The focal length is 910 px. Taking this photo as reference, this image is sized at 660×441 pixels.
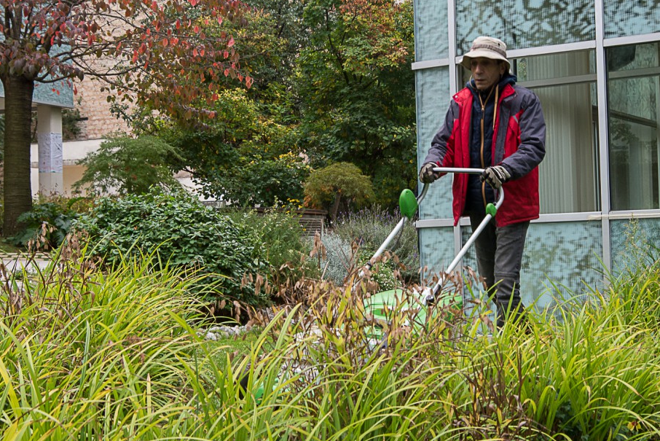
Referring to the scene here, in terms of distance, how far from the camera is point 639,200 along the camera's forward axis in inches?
265

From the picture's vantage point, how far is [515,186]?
488 centimetres

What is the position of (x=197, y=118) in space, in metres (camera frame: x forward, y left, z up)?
(13.22, 1.90, 1.47)

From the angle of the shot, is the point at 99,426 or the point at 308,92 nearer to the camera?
the point at 99,426

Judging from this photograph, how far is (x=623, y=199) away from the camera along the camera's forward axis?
22.2 ft

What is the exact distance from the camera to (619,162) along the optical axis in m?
6.80

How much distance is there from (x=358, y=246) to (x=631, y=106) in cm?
421

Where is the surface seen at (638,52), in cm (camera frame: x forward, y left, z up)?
(677, -234, 128)

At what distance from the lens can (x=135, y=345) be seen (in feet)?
10.7

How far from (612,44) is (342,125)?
40.0ft

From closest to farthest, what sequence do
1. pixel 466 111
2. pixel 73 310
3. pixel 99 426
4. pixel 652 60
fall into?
pixel 99 426 → pixel 73 310 → pixel 466 111 → pixel 652 60

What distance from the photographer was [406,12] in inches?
755

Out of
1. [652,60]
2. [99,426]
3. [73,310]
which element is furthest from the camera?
[652,60]

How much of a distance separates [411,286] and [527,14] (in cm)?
416

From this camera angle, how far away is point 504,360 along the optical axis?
3295mm

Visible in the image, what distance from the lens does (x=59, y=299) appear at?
401 centimetres

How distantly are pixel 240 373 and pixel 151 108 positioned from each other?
33.3 ft

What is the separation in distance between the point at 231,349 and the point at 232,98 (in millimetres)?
15559

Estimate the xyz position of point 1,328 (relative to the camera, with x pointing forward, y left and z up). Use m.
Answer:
(3.31, 1.16, -0.38)

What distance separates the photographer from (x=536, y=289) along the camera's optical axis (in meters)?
6.94

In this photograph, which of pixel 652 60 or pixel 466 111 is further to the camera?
pixel 652 60

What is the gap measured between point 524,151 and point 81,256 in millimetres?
2370
